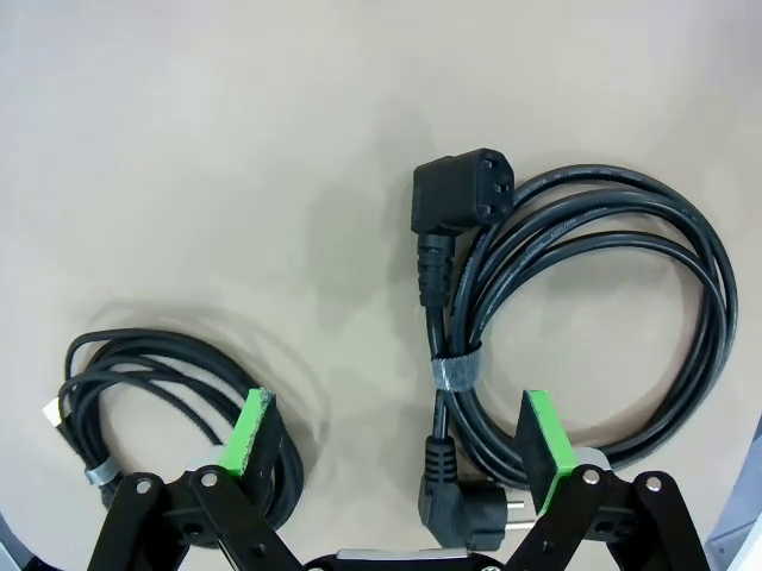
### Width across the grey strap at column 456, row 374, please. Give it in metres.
0.019 metres

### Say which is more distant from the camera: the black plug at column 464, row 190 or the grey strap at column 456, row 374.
the grey strap

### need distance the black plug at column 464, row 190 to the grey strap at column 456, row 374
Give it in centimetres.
6.8 centimetres

